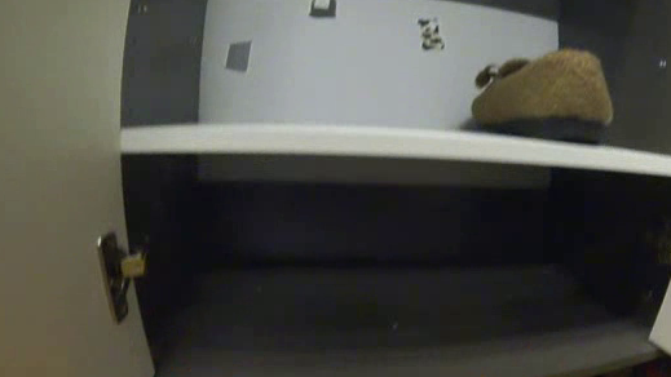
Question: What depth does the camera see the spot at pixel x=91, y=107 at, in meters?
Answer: Around 0.191 meters.

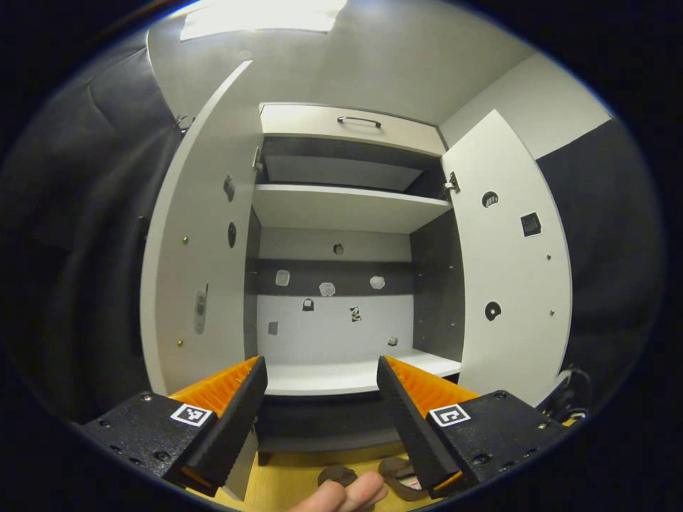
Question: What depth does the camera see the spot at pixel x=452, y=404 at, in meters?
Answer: Around 0.076 meters.

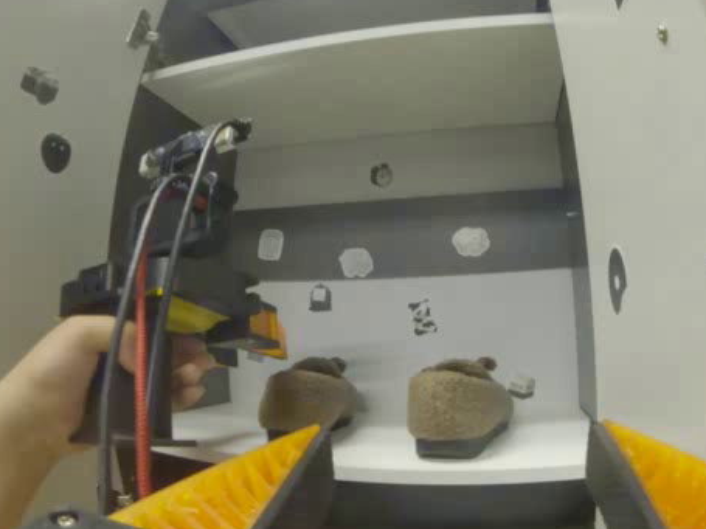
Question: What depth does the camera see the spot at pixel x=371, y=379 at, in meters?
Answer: Around 0.665 meters.

